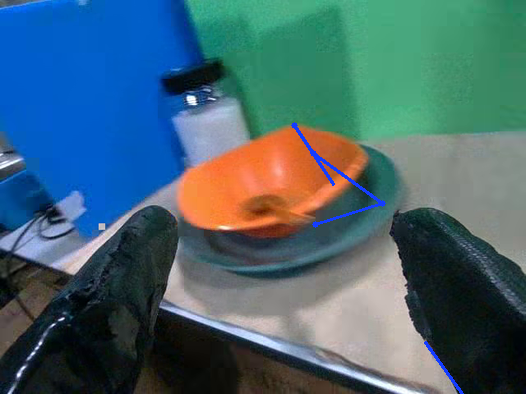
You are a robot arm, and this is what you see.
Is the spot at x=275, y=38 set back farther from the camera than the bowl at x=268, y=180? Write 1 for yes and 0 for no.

1

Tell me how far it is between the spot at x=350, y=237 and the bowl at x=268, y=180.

127 millimeters

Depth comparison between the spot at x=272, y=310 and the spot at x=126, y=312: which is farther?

the spot at x=272, y=310

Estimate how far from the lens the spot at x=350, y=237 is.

275 millimeters

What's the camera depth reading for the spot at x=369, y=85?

414 millimeters

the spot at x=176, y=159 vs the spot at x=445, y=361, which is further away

the spot at x=176, y=159

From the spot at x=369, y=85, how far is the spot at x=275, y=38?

139 millimeters

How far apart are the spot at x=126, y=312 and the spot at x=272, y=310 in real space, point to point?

186 millimeters

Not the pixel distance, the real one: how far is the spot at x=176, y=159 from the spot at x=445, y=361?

508 millimeters

